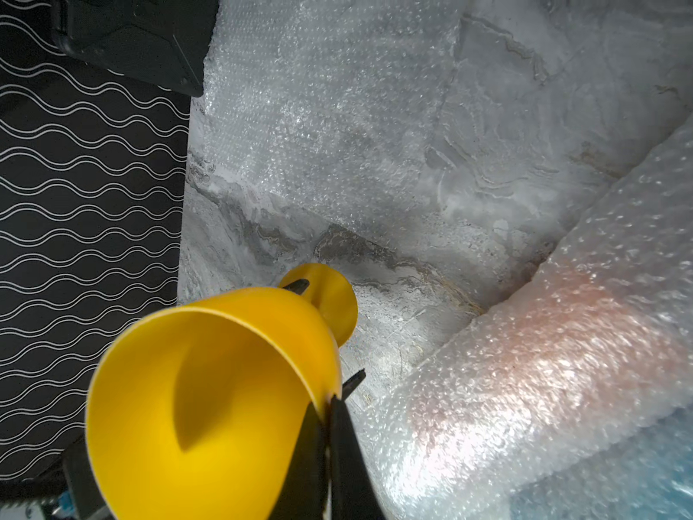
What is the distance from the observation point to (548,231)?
0.771 ft

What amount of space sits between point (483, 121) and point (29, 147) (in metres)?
0.639

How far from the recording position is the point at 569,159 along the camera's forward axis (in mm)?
223

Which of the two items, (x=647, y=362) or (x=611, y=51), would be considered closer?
(x=647, y=362)

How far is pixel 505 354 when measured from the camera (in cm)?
19.1

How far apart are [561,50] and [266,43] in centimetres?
34.3

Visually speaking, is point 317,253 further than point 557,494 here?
Yes

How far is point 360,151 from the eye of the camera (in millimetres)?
325

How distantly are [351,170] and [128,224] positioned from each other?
50.7 cm

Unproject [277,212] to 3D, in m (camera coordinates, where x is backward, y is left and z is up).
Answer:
(-0.410, 0.099, 0.064)

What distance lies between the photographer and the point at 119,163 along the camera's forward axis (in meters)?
0.527

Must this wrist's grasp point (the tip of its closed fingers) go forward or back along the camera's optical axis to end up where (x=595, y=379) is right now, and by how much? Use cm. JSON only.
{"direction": "forward", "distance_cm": 6.5}

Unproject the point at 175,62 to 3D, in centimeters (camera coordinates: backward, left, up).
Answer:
(-44.3, 26.9, 28.9)

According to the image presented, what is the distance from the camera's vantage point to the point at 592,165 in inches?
8.50

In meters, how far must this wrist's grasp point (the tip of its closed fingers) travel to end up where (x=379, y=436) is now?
0.193

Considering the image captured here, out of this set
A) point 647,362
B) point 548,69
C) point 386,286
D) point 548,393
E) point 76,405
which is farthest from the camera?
point 76,405

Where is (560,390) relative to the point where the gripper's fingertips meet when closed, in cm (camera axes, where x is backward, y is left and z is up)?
(-7.4, -12.4, -1.9)

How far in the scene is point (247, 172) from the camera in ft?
1.439

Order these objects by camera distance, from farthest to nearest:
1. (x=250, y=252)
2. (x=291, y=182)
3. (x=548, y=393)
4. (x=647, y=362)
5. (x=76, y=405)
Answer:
(x=76, y=405) > (x=250, y=252) > (x=291, y=182) > (x=548, y=393) > (x=647, y=362)

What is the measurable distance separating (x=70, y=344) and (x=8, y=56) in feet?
1.533

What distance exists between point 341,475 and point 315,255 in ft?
1.044

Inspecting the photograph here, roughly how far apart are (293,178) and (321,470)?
0.357m

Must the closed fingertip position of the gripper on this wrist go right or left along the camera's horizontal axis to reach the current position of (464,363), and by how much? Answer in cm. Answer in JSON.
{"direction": "right", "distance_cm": 8.6}

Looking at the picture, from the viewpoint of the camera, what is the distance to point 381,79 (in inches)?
11.84

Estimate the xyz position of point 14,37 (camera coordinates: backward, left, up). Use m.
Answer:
(-0.386, 0.465, 0.290)

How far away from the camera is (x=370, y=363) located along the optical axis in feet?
1.129

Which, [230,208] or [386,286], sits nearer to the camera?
[386,286]
